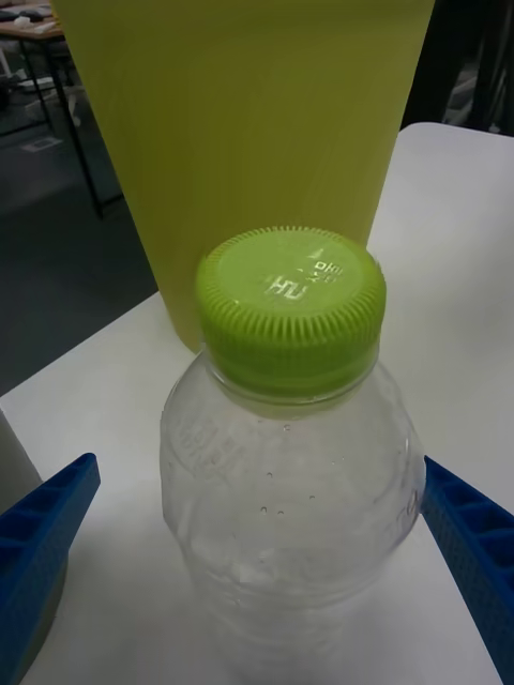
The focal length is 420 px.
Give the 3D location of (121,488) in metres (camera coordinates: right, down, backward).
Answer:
(-0.082, 0.088, -0.256)

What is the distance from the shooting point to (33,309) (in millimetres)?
1518

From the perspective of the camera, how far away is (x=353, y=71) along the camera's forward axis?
178mm

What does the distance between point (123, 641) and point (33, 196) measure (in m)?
2.43

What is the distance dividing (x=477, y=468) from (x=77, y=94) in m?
3.65

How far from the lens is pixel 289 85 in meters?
0.17

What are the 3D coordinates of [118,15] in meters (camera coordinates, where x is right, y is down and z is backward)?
(-0.052, -0.125, -0.158)

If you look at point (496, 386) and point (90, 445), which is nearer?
point (90, 445)

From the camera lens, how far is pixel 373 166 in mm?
229

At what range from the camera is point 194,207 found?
22.1 centimetres

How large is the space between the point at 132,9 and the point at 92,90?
62mm

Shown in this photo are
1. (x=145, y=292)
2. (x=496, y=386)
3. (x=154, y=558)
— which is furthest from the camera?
(x=145, y=292)

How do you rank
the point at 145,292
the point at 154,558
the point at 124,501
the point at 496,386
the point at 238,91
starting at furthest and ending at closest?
the point at 145,292 → the point at 496,386 → the point at 124,501 → the point at 154,558 → the point at 238,91

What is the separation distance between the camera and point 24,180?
2.32 meters

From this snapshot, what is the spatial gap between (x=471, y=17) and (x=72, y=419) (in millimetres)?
1224

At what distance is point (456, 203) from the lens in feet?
1.63

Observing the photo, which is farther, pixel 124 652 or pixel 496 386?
pixel 496 386

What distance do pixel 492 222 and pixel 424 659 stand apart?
433mm

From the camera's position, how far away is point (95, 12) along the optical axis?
0.531 feet

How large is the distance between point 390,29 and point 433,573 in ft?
0.84

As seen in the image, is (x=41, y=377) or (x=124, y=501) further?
(x=41, y=377)

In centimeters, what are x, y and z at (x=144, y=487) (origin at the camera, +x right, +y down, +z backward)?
(-6.8, 8.7, -25.6)

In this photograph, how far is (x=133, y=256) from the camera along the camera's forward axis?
173.5cm
